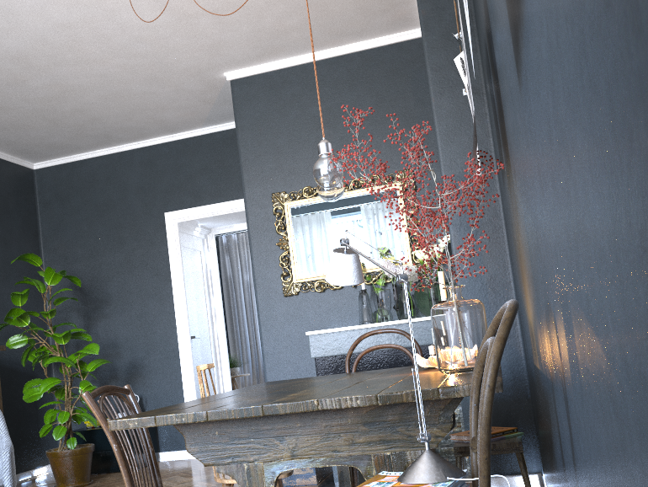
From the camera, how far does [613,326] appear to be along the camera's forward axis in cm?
84

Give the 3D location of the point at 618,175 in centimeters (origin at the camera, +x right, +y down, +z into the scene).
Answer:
(26, -6, 69)

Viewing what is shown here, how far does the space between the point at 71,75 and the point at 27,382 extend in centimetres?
257

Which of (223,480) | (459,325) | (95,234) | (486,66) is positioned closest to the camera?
(459,325)

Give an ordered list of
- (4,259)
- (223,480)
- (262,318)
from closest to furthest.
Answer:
1. (223,480)
2. (262,318)
3. (4,259)

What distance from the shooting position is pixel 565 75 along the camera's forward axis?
3.13 ft

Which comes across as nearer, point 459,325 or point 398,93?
point 459,325

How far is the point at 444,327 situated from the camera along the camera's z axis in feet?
8.00

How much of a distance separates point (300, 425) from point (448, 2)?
9.54 feet

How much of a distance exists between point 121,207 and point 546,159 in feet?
20.3

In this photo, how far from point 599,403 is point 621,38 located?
0.62 m

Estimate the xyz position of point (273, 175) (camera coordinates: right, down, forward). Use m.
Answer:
(-0.38, -0.50, 5.56)

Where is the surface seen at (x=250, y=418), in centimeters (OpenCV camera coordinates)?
(-22, 53, 221)

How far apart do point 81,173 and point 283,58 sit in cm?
271

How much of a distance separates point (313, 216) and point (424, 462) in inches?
149

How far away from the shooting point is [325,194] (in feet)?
9.64

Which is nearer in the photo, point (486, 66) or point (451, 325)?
point (451, 325)

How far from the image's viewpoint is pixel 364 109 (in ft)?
17.9

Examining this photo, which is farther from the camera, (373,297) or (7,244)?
(7,244)

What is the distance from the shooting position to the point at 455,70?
4226 millimetres

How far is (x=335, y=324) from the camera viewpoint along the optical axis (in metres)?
5.33

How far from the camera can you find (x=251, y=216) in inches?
219

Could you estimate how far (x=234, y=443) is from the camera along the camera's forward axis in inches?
87.3
